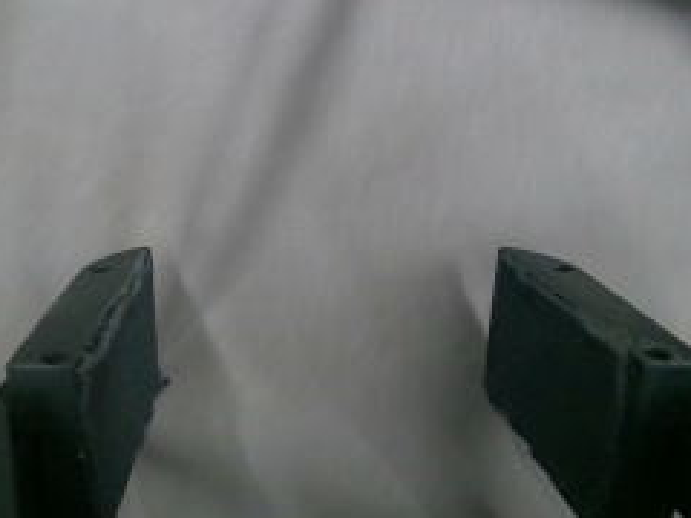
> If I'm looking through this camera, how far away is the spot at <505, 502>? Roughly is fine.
About 12 cm.
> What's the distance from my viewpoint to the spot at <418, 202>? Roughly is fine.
About 15 cm.
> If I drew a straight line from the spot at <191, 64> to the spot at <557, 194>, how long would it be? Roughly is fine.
About 9 cm.
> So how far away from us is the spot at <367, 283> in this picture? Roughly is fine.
About 14 cm.
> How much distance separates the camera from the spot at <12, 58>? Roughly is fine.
About 15 cm.
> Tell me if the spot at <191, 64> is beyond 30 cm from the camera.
No.
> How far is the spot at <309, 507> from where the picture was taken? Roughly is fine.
About 14 cm.
